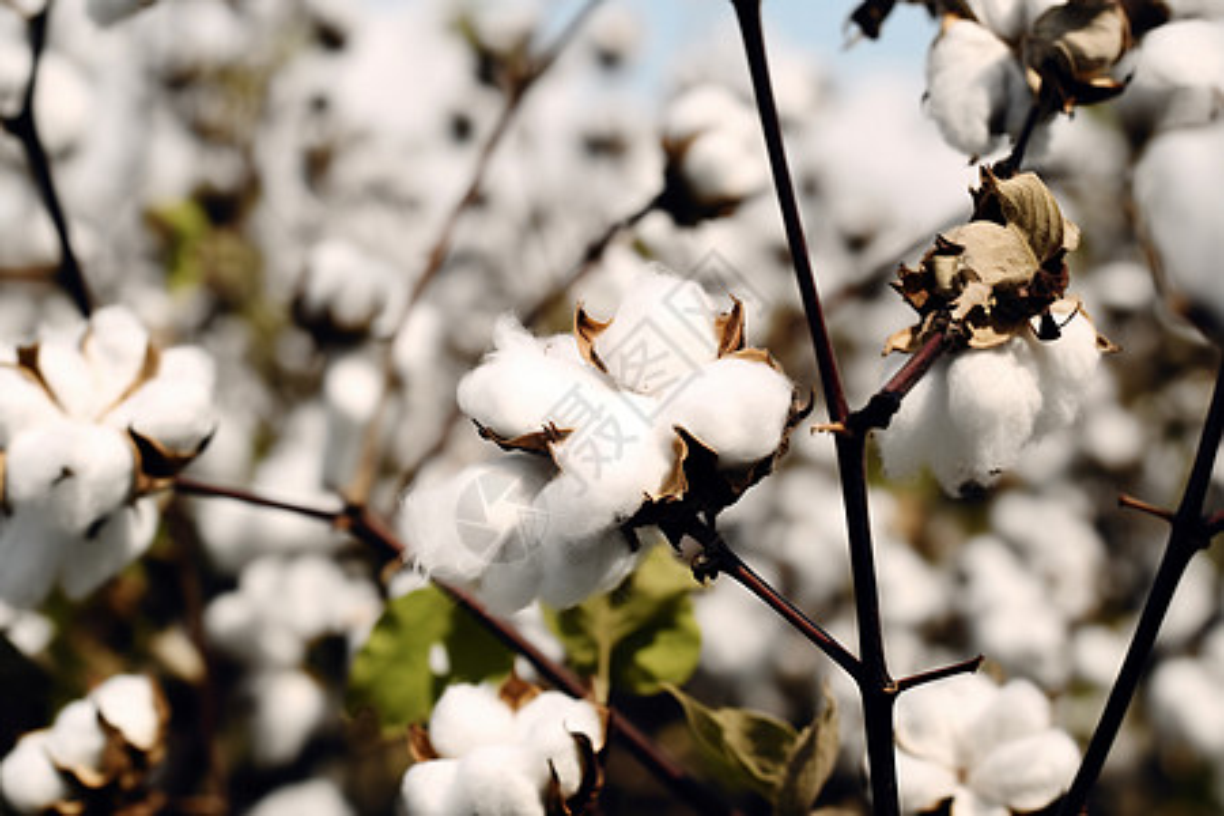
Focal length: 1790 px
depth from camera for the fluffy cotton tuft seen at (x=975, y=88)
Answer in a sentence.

It's roughly 43.1 cm from the lens.

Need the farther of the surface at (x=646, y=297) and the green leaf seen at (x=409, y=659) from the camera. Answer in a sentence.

The green leaf seen at (x=409, y=659), it's more distant.

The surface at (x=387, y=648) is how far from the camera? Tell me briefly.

Depth: 47.6 cm.

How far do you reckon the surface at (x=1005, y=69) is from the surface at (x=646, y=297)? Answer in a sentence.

It comes to 12.4 cm.

